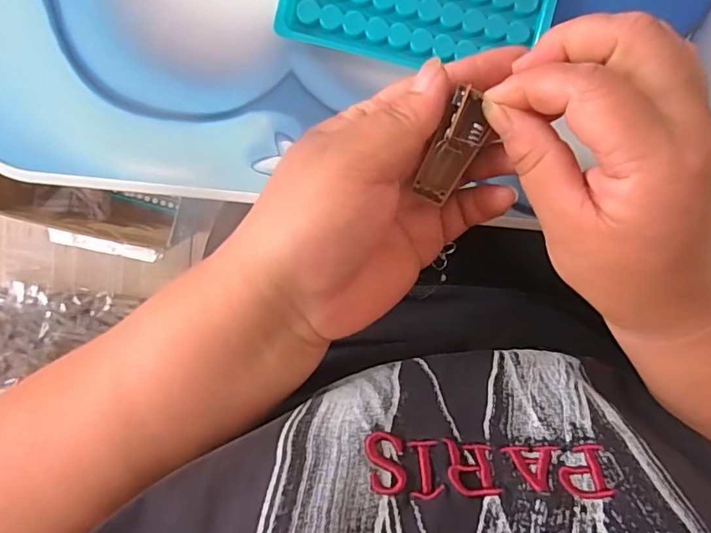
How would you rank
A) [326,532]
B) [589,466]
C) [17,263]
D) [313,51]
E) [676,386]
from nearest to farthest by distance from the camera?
[326,532]
[589,466]
[676,386]
[313,51]
[17,263]

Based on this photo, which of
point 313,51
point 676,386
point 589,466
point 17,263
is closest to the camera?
point 589,466

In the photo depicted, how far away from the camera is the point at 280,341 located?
0.671 feet

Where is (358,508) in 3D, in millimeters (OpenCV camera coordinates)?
(2, 75, 176)

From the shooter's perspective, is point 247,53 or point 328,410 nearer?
point 328,410

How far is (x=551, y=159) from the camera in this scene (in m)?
0.184

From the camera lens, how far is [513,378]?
0.224m

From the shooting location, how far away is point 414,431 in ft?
0.656

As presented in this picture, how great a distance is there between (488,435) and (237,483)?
0.091m

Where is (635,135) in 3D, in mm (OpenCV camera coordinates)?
(90, -42, 156)

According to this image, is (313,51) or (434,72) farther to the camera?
(313,51)

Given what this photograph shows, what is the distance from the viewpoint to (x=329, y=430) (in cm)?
19.8

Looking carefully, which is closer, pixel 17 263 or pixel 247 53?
pixel 247 53

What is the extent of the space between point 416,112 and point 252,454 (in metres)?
0.136

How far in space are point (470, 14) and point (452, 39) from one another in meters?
0.015

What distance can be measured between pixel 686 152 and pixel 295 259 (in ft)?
0.436

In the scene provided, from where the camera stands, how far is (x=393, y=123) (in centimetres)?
18.7

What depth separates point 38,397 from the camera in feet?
0.722

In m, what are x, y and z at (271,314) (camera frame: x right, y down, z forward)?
(-0.030, 0.016, 0.197)

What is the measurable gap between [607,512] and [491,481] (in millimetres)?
38

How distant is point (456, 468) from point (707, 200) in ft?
0.407

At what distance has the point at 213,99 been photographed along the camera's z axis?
26.2 cm

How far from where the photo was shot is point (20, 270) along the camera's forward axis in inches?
33.32
